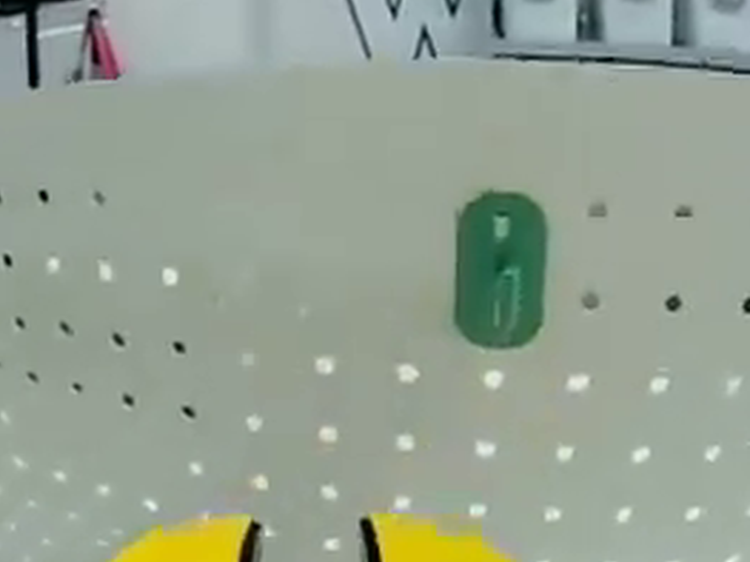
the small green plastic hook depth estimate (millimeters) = 161
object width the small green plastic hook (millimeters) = 26
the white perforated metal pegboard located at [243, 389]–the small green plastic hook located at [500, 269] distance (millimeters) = 93
